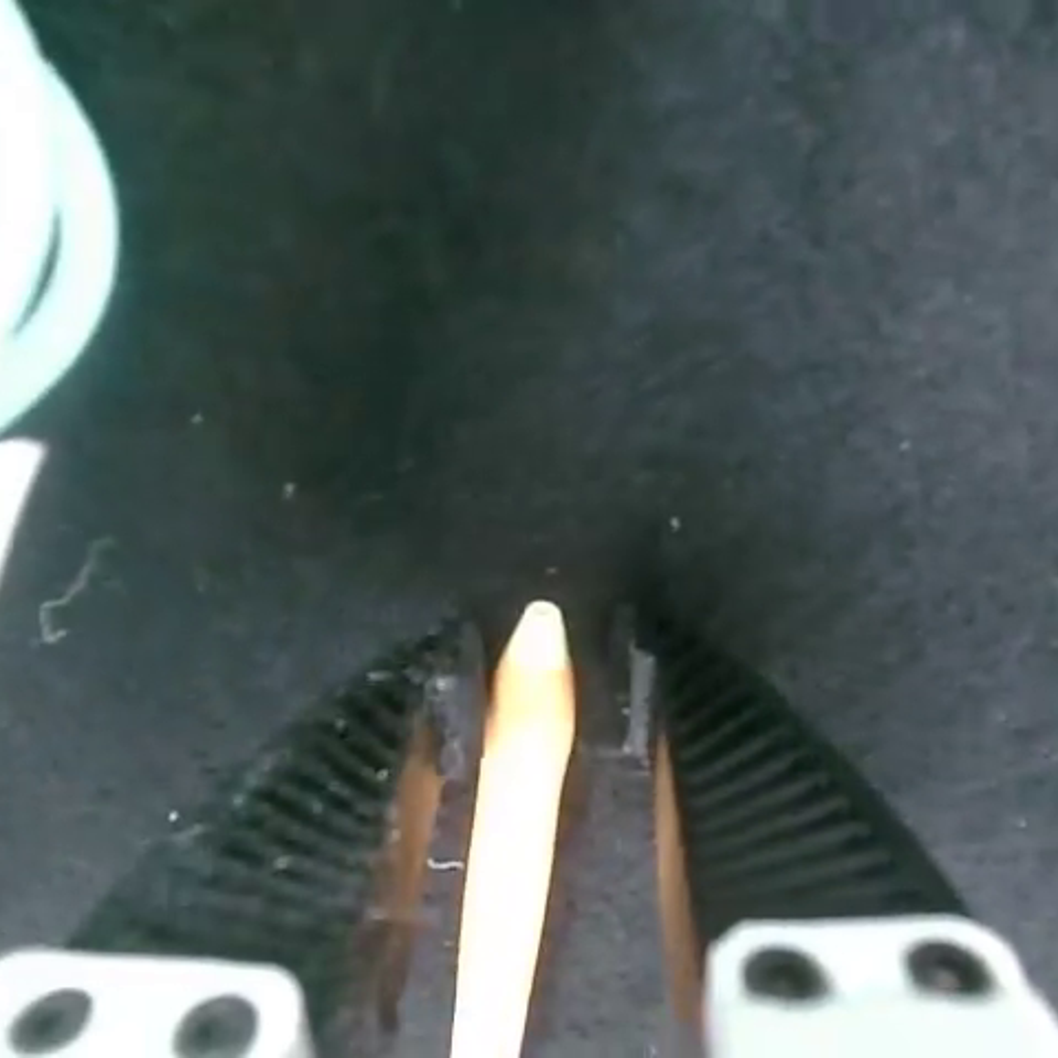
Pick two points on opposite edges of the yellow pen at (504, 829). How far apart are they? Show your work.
Physical size: about 1.1 cm
Opposite edges: (473, 825), (556, 836)
Apparent size = sqrt((556 - 473)^2 + (836 - 825)^2) = 84 px
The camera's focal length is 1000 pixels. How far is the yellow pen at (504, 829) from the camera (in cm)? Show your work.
Distance from the camera = focal length * physical size / apparent size = 1000 * 1.1 / 84 = 13.1 cm
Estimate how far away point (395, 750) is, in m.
0.104
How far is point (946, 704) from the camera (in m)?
0.123
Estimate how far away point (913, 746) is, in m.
0.127
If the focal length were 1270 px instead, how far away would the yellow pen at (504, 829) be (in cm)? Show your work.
Distance from the camera = focal length * physical size / apparent size = 1270 * 1.1 / 84 = 16.6 cm
